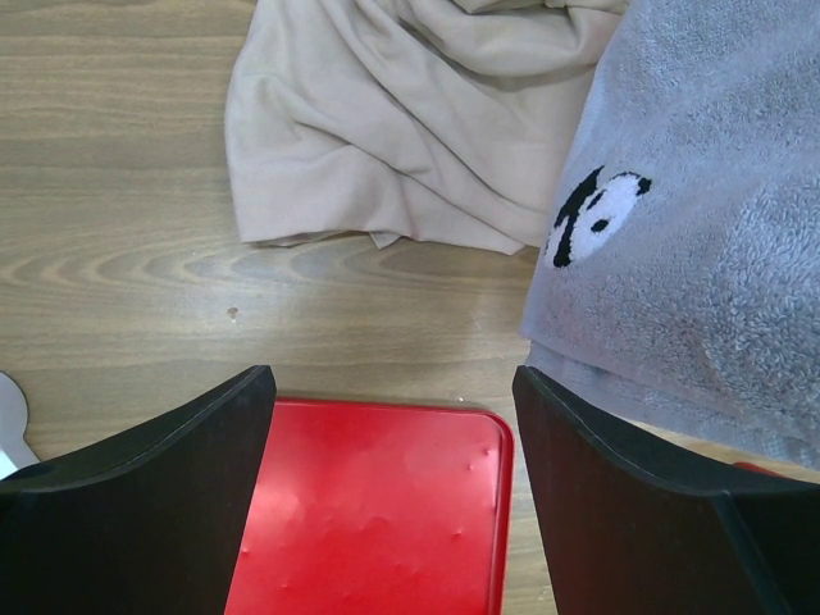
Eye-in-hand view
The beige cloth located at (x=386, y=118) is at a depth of 29.7 centimeters.
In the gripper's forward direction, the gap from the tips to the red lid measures 2.7 centimeters.
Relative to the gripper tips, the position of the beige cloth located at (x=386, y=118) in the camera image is higher.
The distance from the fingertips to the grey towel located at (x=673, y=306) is 7.8 centimeters.
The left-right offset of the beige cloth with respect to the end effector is 1.0 centimeters left.
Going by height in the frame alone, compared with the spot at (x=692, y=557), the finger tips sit higher.
